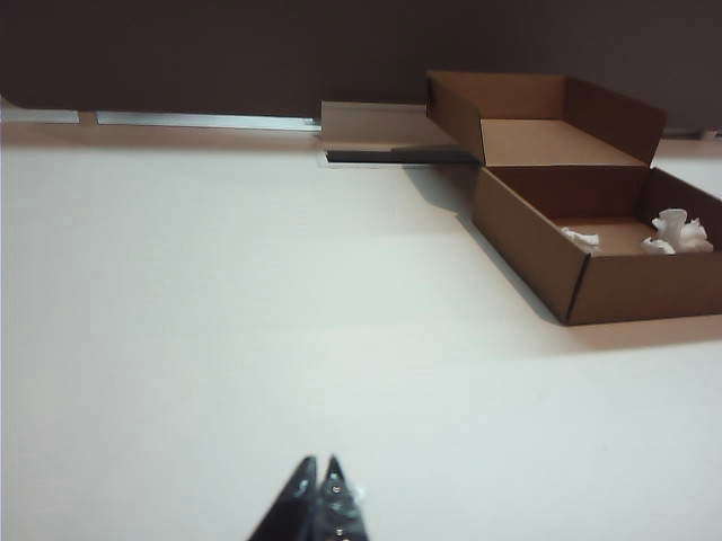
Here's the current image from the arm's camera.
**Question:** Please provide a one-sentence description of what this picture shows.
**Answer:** An open brown cardboard box holding some white pieces, possibly paper or tissue, rests on a white surface, with the dark tip of a gripper visible at the bottom edge.

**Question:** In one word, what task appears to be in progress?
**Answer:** Tidying

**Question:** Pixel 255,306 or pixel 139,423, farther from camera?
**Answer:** pixel 255,306

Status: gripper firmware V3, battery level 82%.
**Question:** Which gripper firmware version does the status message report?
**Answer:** V3

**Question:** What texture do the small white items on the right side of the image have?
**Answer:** Crumpled and wrinkled

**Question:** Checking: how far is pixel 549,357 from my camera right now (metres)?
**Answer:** 0.357 m

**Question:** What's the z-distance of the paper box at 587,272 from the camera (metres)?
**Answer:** 0.366 m

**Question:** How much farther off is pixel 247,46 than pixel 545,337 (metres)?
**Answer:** 0.305 m

